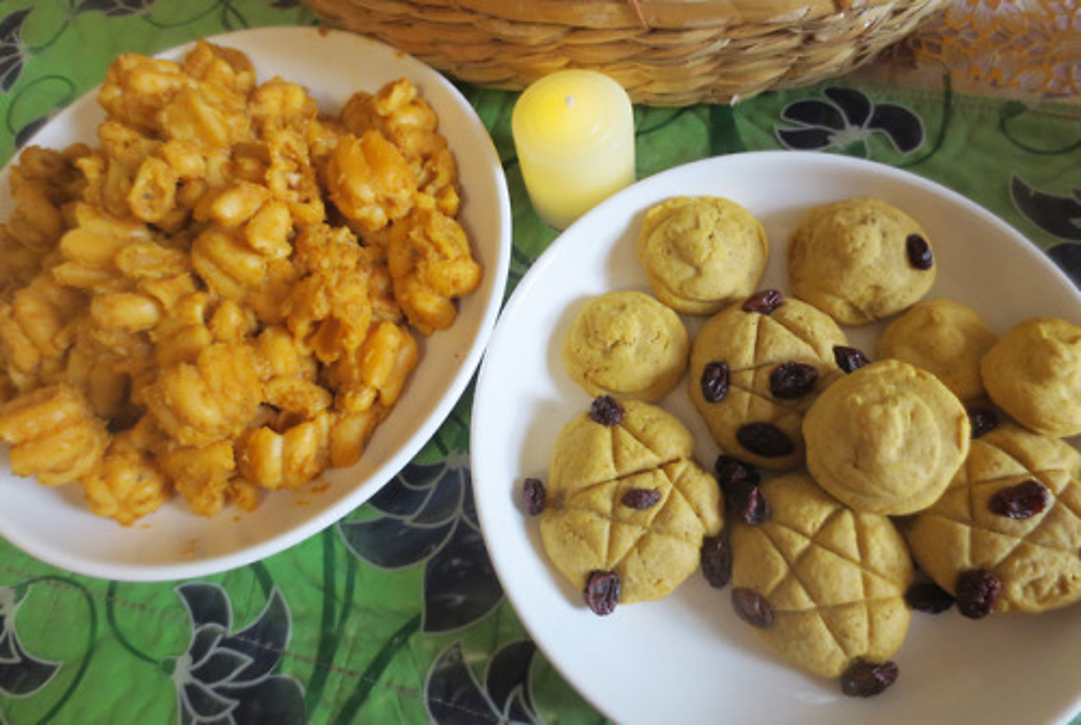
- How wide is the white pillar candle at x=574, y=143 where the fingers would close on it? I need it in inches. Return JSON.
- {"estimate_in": 1.7}
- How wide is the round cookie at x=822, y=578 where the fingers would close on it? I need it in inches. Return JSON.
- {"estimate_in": 2.6}
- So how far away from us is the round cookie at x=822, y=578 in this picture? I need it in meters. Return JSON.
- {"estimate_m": 0.336}
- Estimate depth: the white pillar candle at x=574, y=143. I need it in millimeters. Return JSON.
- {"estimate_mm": 385}
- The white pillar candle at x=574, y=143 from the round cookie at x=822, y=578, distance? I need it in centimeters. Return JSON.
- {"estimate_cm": 17.1}
